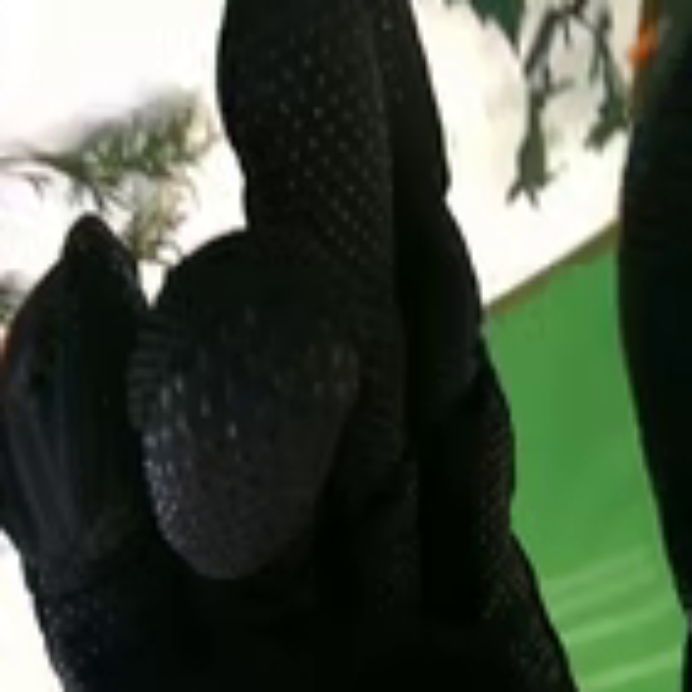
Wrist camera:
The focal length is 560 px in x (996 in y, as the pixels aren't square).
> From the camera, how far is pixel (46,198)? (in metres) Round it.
0.20
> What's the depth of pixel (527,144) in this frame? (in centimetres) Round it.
30
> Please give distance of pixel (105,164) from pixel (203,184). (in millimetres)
39
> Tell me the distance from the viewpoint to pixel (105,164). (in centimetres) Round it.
19
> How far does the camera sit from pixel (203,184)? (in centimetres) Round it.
22
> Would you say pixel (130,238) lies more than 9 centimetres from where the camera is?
yes
